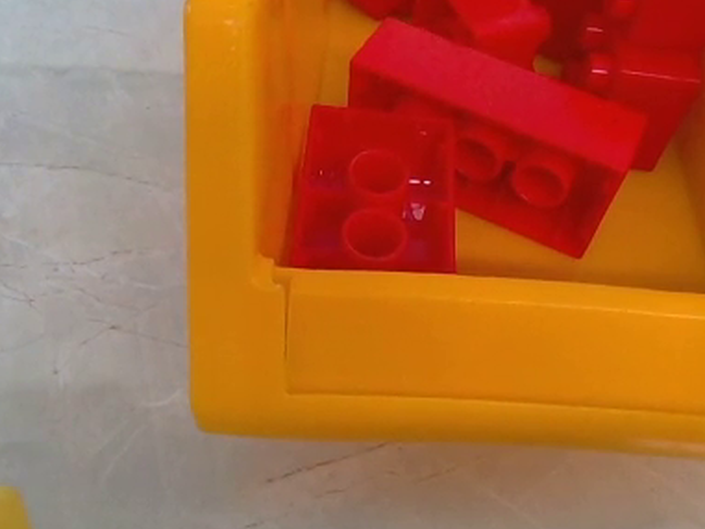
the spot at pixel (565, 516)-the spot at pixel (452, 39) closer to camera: the spot at pixel (565, 516)
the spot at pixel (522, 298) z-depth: 11 cm
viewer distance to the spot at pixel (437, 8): 18 cm
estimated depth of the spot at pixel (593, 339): 11 cm
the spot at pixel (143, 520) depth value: 14 cm
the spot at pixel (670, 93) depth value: 17 cm
